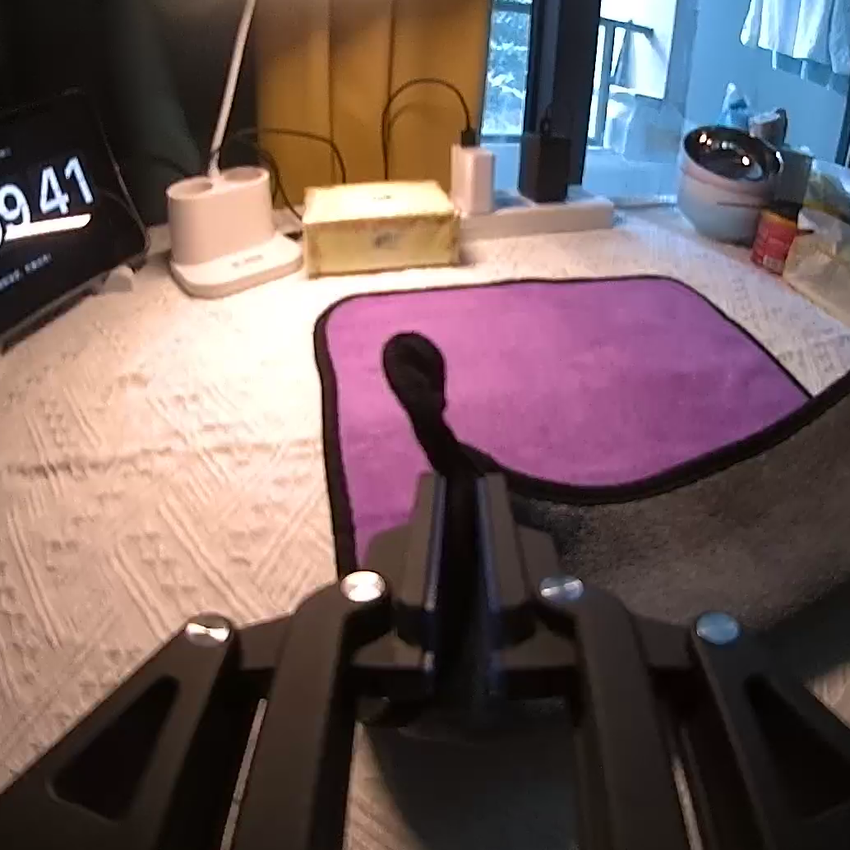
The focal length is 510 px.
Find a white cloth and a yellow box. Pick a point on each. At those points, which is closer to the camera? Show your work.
White cloth: pixel (90, 458), depth ≈ 20.5 cm
Yellow box: pixel (382, 228), depth ≈ 36.9 cm
Compare the depths: 20.5 < 36.9
Closer: white cloth
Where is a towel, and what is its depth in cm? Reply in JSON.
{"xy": [560, 360], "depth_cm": 29.4}
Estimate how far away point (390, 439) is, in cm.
23.5
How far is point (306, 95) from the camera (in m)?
0.41
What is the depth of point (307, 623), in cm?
6.8
